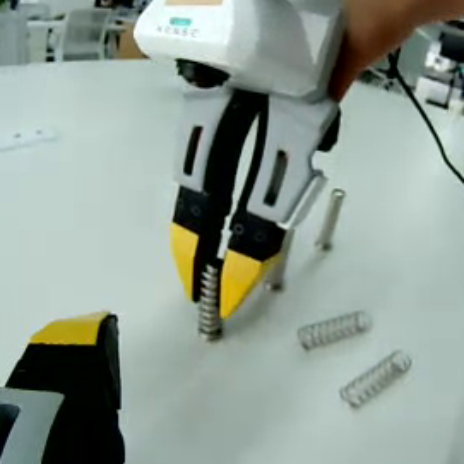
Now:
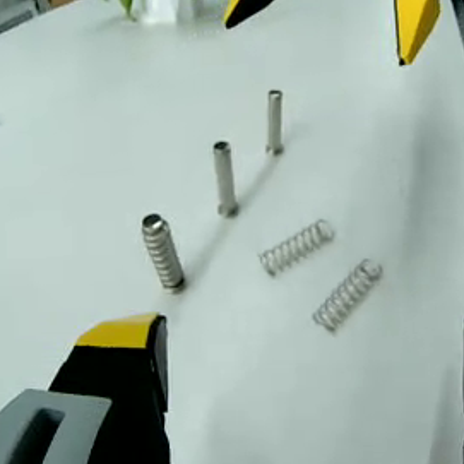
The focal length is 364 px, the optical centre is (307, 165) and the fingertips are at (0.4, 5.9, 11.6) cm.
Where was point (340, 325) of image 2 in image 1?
[363, 404]
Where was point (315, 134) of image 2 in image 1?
[365, 240]
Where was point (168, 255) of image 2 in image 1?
[216, 303]
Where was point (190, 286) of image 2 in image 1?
[226, 339]
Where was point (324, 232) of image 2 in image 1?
[361, 322]
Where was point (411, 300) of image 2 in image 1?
[432, 395]
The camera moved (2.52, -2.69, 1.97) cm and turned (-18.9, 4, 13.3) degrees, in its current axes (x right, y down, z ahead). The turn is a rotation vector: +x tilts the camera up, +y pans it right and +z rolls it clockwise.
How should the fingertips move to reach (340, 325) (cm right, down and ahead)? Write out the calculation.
Same point in image 1: (363, 404)
Lens distortion: too large to triangulate
Depth ≈ 19.5 cm
Right of the camera ≈ 1.9 cm
Down from the camera ≈ 9.2 cm
From the fingertips = (right, down, depth) - fingertips = (1.9, 9.2, 19.5) - (0.4, 5.9, 11.6) = (1.5, 3.3, 7.9) cm
Would closing now pinch that exact spot? no
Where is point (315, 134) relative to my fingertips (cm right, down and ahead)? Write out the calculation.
Same point in image 1: (365, 240)
Lens distortion: too large to triangulate
Depth ≈ 35.2 cm
Right of the camera = (x - centre x) × depth / focal length = (315 - 307) × 35.2 / 364 = 0.8 cm
Down from the camera = (y - centre y) × depth / focal length = (134 - 165) × 35.2 / 364 = -3.0 cm
From the fingertips = (right, down, depth) - fingertips = (0.8, -3.0, 35.2) - (0.4, 5.9, 11.6) = (0.4, -8.9, 23.6) cm
Would closing now pinch that exact spot? no
